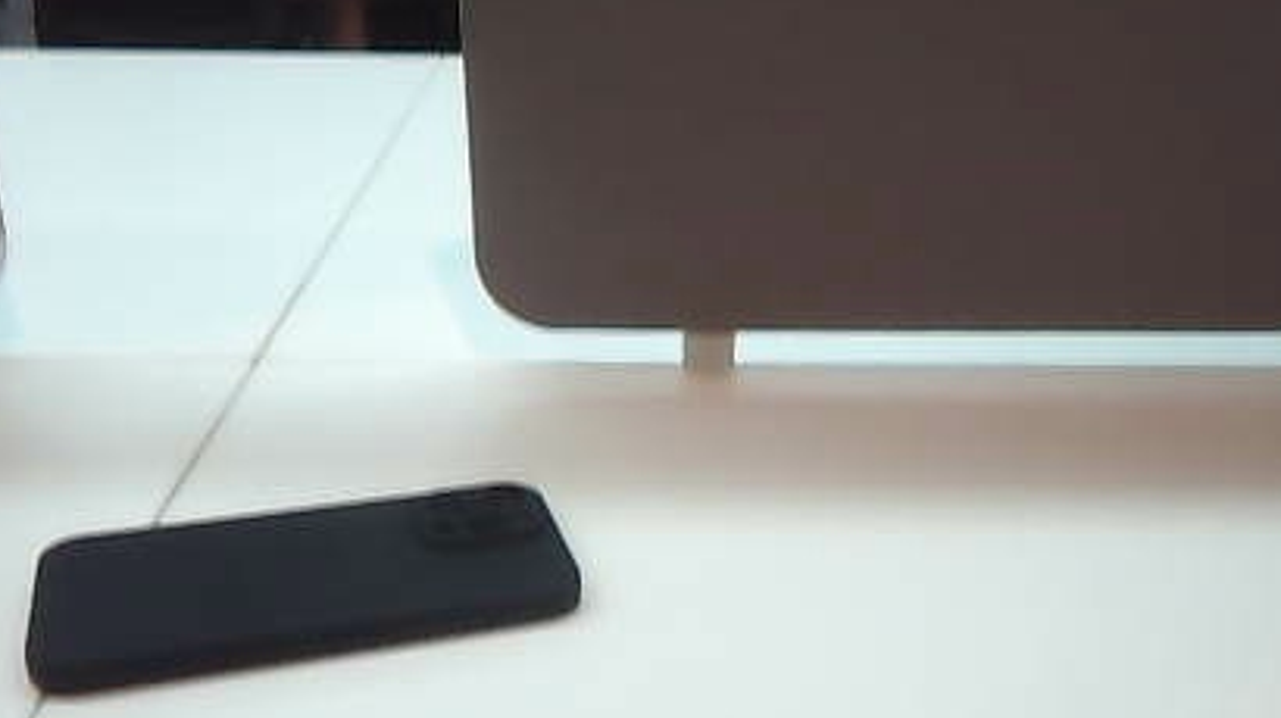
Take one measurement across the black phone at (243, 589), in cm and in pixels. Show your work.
Real size ~ 16.0 cm
Edges: (29, 622), (564, 541)
Size in the image = sqrt((564 - 29)**2 + (622 - 541)**2) = 541 px
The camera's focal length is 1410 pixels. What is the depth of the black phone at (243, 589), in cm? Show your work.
Distance = focal length * real size / size in the image = 1410 * 16.0 / 541 = 41.7 cm
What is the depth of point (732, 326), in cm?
60.9
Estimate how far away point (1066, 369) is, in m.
0.64
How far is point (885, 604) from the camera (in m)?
0.46
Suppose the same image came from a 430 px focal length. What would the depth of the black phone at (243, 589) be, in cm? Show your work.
Distance = focal length * real size / size in the image = 430 * 16.0 / 541 = 12.7 cm
